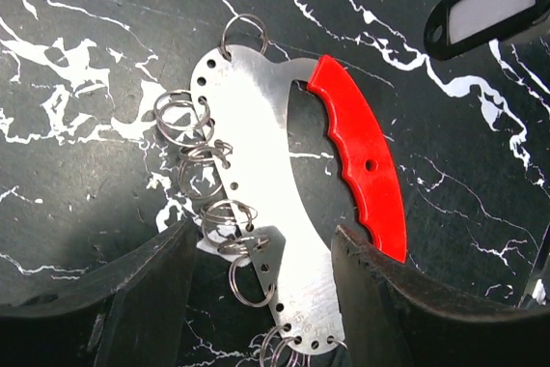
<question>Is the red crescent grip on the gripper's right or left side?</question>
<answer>right</answer>
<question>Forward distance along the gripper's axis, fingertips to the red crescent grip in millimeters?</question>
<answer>52 mm</answer>
